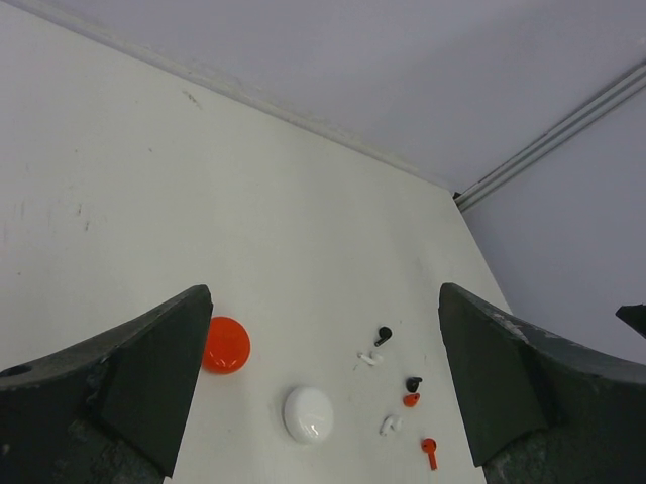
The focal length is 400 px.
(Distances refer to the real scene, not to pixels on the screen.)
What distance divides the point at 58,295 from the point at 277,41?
1.291 ft

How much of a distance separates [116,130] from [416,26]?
0.408 metres

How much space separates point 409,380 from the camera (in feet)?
1.562

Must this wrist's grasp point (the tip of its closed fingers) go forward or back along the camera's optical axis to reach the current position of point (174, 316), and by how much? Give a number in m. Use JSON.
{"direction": "back", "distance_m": 0.036}

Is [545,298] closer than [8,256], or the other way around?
[8,256]

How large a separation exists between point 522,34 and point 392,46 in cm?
21.5

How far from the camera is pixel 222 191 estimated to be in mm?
446

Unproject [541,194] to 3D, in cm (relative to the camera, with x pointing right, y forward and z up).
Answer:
(46.6, 85.9, 10.4)

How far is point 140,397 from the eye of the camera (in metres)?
0.092

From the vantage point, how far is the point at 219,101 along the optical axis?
0.534m

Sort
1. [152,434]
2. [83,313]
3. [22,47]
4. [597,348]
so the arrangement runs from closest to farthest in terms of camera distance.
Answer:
[152,434], [83,313], [22,47], [597,348]

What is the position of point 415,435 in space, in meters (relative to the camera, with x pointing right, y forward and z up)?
(0.096, 0.438, -0.217)

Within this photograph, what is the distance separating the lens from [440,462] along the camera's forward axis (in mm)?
441

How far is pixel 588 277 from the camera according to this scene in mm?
772

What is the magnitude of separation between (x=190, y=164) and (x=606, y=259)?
2.525 feet

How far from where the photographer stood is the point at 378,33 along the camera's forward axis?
532 millimetres

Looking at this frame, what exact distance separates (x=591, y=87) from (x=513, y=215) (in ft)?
0.961

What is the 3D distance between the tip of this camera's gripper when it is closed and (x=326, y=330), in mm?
298

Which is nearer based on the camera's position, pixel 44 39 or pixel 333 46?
pixel 44 39

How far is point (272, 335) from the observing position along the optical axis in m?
0.384

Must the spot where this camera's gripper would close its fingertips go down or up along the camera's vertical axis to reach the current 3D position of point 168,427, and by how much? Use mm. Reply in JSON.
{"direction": "down", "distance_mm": 32}

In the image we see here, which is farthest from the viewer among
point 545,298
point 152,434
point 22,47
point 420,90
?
point 545,298

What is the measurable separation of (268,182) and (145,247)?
0.203 m

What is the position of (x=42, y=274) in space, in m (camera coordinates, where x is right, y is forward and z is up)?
(-0.206, 0.280, -0.024)

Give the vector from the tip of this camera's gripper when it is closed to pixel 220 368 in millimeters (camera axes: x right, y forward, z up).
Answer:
(-85, 167, -83)

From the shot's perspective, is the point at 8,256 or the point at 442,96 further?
the point at 442,96

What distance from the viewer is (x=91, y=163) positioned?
13.89 inches
